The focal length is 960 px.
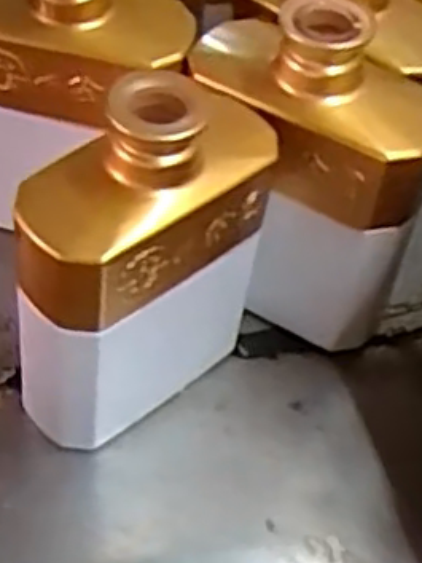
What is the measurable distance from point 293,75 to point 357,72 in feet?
0.084

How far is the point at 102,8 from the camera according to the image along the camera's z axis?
0.428m

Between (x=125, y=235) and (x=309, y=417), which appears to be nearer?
(x=125, y=235)

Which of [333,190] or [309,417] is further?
[309,417]

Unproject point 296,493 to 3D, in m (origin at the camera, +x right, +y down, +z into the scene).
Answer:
(0.038, 0.094, 0.436)

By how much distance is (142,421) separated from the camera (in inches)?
17.85

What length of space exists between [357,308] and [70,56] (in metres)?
0.177

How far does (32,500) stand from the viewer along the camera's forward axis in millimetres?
428

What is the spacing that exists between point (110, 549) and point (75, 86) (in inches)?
8.08

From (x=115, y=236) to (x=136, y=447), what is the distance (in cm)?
13.7

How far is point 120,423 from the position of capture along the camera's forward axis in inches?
17.52

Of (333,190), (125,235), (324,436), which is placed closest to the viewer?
(125,235)

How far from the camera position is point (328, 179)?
1.338ft

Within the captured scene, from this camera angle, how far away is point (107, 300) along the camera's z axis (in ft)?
1.196

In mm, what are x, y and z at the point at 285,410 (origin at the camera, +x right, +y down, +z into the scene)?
(35, 61, 466)

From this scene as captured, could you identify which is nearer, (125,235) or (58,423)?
(125,235)

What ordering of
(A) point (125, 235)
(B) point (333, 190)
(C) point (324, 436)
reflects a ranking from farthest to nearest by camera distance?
(C) point (324, 436), (B) point (333, 190), (A) point (125, 235)

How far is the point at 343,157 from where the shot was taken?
397 mm

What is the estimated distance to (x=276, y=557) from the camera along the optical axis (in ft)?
1.367

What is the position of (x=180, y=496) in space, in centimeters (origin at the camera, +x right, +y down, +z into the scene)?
(-1.4, 9.6, 43.3)

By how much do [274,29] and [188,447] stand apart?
0.641 ft

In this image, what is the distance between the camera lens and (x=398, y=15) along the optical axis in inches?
17.49

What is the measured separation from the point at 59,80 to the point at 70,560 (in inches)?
8.34
